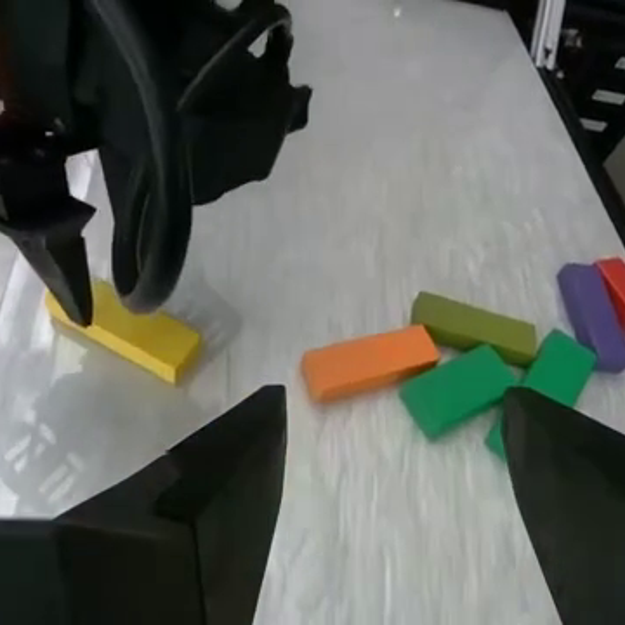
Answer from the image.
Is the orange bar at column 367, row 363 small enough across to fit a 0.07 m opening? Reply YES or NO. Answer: YES
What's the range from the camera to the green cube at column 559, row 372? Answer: 0.317 m
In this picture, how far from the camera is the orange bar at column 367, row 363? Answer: 0.292 m
